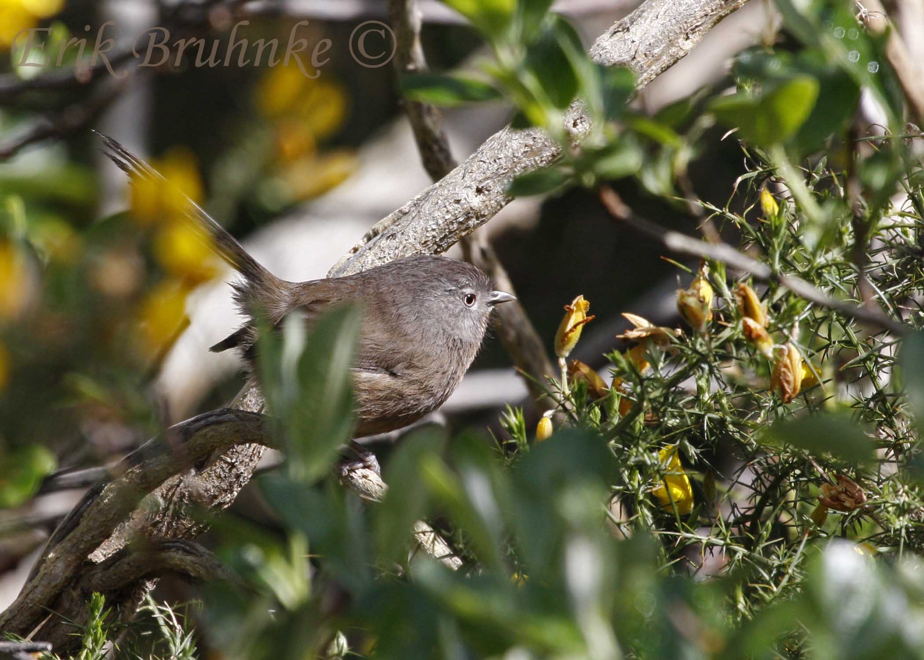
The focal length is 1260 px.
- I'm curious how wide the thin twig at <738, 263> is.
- About 0.005 m, judging by the image.
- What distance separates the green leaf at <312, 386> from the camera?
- 0.364 m from the camera.
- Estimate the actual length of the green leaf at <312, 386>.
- Probably 0.047 m.
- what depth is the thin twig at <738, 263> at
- Approximately 0.383 m.
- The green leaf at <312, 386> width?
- My estimate is 0.025 m.
